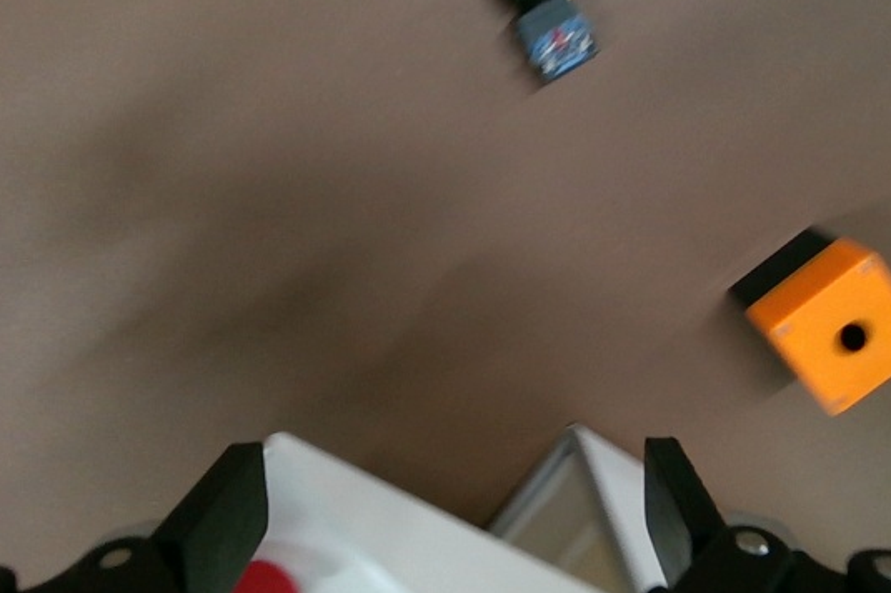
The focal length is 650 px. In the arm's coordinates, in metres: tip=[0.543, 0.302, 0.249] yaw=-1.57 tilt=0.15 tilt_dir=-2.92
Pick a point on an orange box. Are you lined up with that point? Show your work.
Orange box: at (836, 322)
Spot straight below the gripper: (463, 208)
Error right in the picture: about 0.217 m
Error up in the picture: about -0.059 m
Picture right, in the arm's axes = (cos(yaw), sin(yaw)) = (cos(-1.57), sin(-1.57)) = (0.001, -1.000)
Picture up, in the arm's axes = (-sin(yaw), cos(yaw)) = (1.000, 0.001)
Move = error right * picture right + error up * picture up = 0.217 * (0.001, -1.000) + (-0.059) * (1.000, 0.001) = (-0.059, -0.217) m
Goal = tip + move = (0.543, 0.302) + (-0.059, -0.217) = (0.484, 0.085) m
Distance to move = sqrt((-0.059)^2 + (-0.217)^2) = 0.225 m
Lined up (within 0.02 m)? 0.225 >= 0.02, so no
